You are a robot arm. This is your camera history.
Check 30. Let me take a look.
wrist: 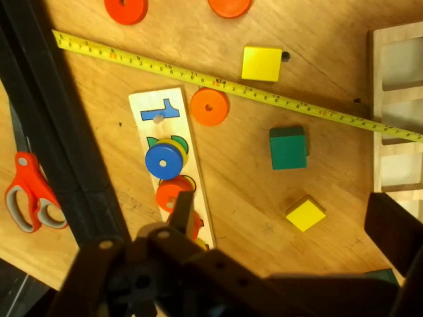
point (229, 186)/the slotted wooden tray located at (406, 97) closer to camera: slotted wooden tray located at (406, 97)
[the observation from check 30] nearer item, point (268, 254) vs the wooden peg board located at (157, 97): wooden peg board located at (157, 97)
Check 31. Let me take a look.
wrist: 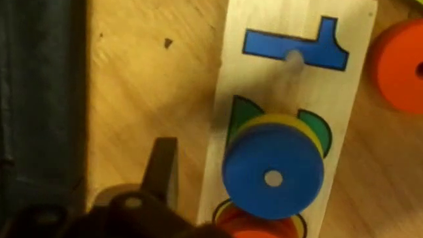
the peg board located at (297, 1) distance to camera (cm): 17
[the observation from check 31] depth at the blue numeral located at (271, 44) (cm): 18
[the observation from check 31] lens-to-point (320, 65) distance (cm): 18
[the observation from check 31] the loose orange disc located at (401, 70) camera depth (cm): 18
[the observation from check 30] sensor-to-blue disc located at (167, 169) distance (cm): 32
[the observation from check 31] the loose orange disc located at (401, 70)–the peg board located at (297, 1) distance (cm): 5
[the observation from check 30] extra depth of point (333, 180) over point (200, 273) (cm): 24
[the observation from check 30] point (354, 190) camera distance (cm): 33
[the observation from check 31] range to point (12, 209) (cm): 22
